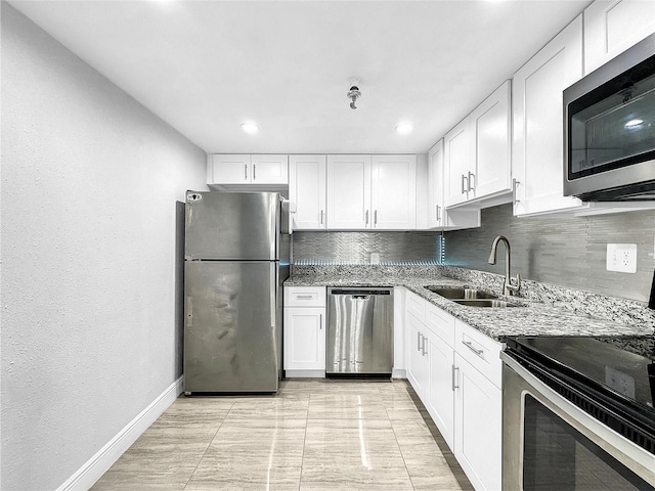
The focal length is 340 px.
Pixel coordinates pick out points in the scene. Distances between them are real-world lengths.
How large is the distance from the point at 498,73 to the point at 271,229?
194 cm

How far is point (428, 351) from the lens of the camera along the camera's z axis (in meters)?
2.42

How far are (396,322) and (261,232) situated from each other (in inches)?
59.5

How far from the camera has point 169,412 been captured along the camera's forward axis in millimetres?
2635

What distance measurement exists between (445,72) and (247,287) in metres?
2.14

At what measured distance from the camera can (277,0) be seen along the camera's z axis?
134 centimetres

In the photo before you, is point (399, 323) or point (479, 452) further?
point (399, 323)

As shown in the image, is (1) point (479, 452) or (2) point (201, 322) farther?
(2) point (201, 322)

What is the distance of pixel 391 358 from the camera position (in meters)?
3.23

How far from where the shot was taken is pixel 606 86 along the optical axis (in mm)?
1112

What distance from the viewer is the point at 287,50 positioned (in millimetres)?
1676

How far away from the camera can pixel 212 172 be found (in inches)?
140

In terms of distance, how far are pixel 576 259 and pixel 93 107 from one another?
275 cm

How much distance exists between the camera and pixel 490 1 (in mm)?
1345

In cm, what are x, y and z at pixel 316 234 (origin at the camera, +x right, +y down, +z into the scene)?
(-12, -12, 394)

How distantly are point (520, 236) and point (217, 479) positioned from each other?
242cm

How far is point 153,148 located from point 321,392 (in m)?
2.38

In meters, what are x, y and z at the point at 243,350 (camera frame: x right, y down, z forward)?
(-0.72, 0.89, 2.92)

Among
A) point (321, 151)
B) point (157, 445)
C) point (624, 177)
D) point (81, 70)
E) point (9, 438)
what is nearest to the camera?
point (624, 177)

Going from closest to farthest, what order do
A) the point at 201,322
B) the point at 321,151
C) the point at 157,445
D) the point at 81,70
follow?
the point at 81,70 < the point at 157,445 < the point at 201,322 < the point at 321,151

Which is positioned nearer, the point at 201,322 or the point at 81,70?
the point at 81,70

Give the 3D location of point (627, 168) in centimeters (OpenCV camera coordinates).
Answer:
(89, -23, 102)

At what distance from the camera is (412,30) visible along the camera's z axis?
1521 millimetres
